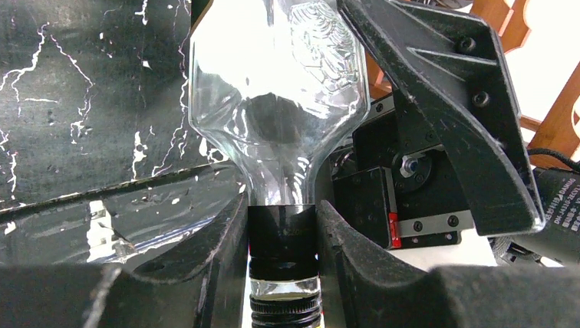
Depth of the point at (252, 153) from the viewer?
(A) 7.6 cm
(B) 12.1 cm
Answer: B
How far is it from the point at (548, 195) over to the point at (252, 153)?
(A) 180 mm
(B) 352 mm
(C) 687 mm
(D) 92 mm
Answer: A
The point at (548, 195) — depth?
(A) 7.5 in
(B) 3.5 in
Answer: A
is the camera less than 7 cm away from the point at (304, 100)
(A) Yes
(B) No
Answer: B
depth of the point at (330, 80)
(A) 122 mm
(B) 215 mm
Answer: A
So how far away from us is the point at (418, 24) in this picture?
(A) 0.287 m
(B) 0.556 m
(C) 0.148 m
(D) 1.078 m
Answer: C
